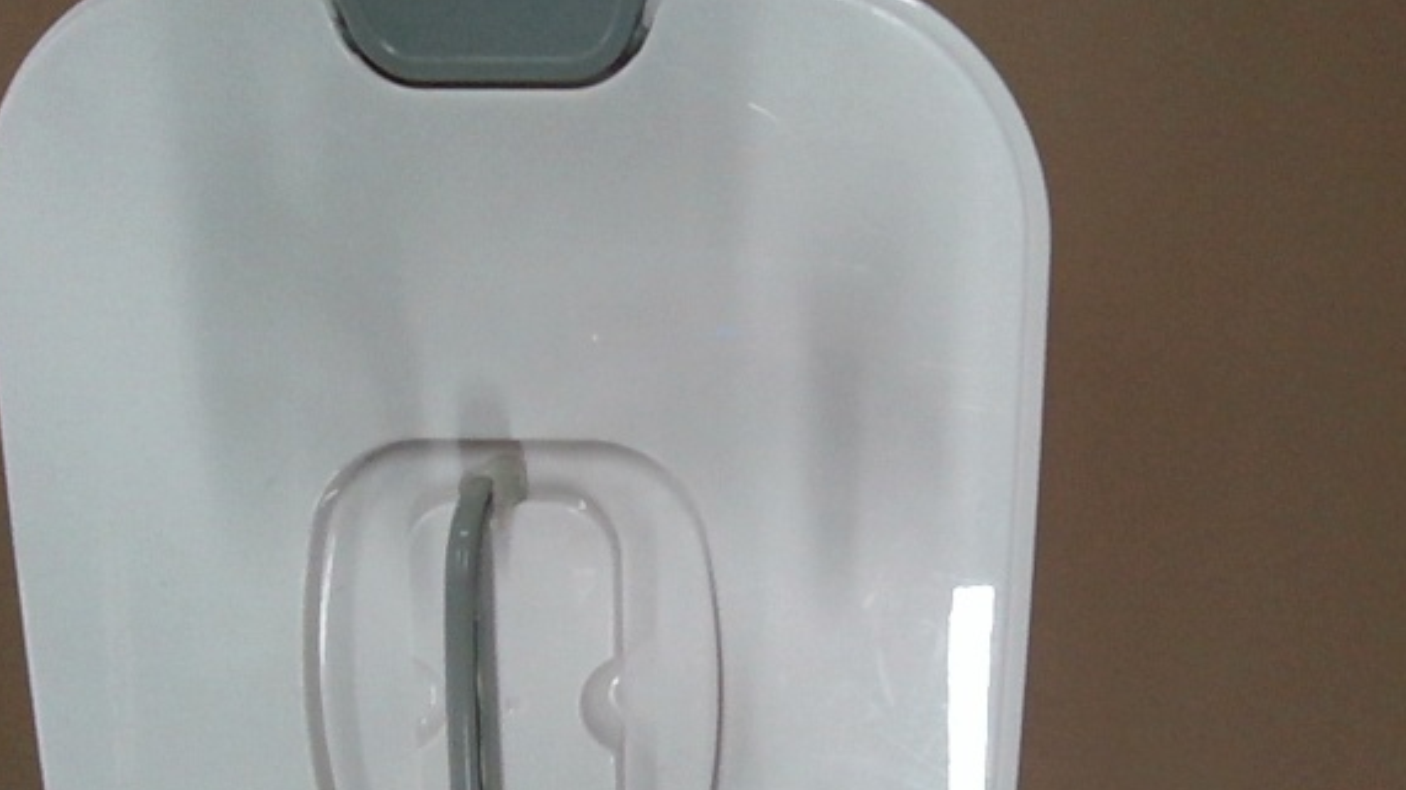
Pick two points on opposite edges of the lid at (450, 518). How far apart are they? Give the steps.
Actual span ≈ 23.4 cm
Endpoints: (13, 518), (1035, 518)
Span in pixels = 1035 − 13 = 1022 px
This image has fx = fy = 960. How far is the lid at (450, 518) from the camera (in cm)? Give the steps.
Distance = focal length × actual span / span in pixels = 960 × 23.4 / 1022 = 22.0 cm
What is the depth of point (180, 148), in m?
0.199
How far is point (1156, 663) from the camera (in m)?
0.373
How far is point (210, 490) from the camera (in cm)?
21.6
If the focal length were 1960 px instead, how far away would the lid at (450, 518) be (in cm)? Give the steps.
Distance = focal length × actual span / span in pixels = 1960 × 23.4 / 1022 = 44.9 cm
